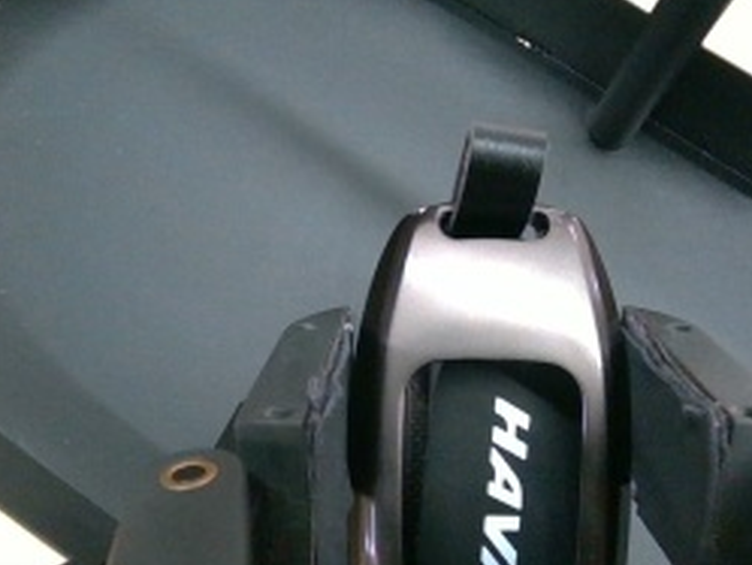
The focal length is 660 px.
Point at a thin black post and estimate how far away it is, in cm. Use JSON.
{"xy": [693, 4], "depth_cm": 11.7}
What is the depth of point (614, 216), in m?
0.164
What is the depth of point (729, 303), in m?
0.161
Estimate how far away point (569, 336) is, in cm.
8.9
